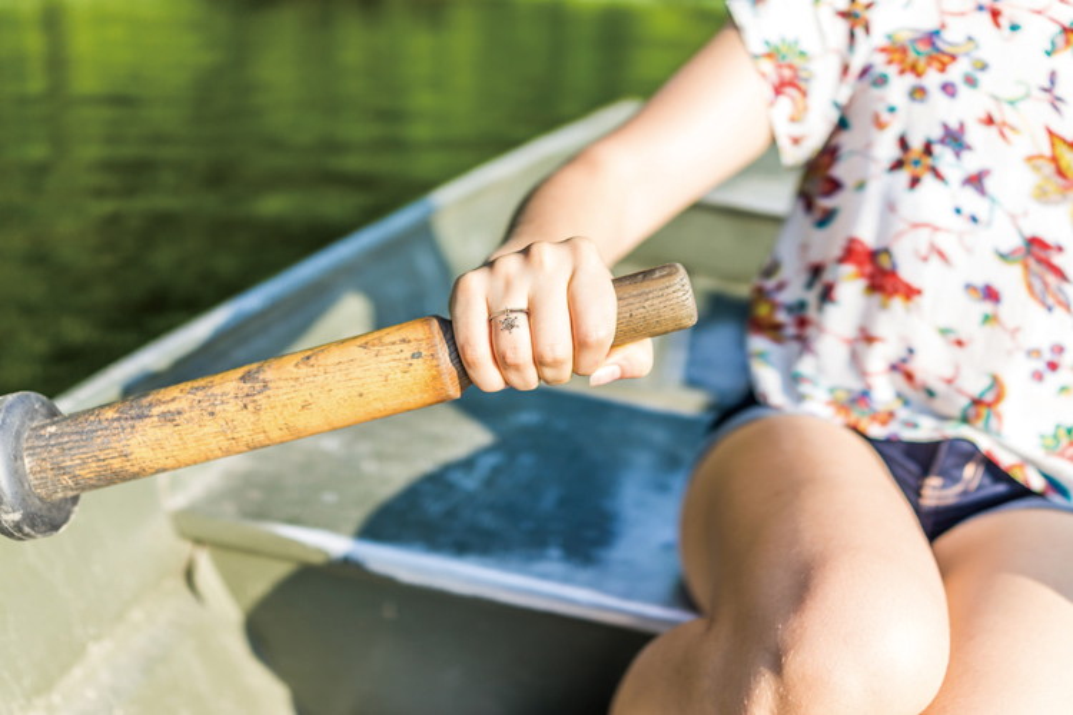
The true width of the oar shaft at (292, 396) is 0.04 m.
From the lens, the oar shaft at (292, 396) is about 0.80 m away.
